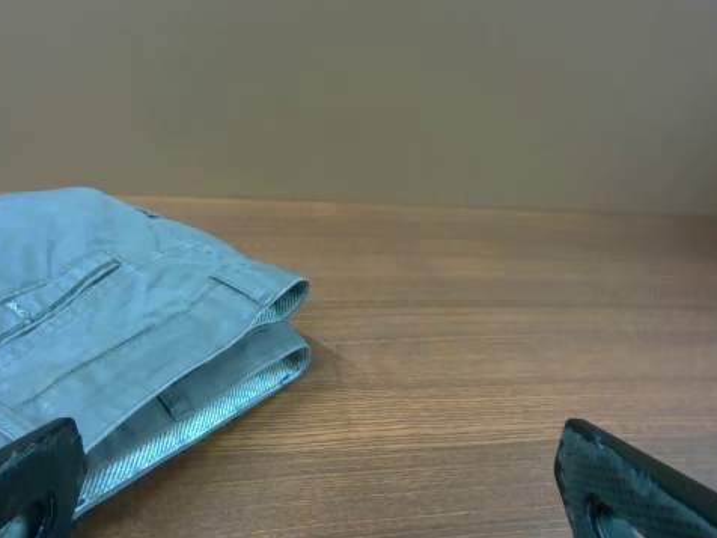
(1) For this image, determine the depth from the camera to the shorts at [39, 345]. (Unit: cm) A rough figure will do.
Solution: I'd estimate 26 centimeters.
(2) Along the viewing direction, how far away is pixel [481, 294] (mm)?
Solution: 491 millimeters from the camera.
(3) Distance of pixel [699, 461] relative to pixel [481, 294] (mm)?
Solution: Just about 212 millimeters.
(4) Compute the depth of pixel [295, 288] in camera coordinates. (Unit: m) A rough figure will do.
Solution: Looks like 0.34 meters.
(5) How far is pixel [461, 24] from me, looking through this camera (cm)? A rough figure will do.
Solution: Close to 54 centimeters.
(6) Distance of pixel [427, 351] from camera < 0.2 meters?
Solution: no
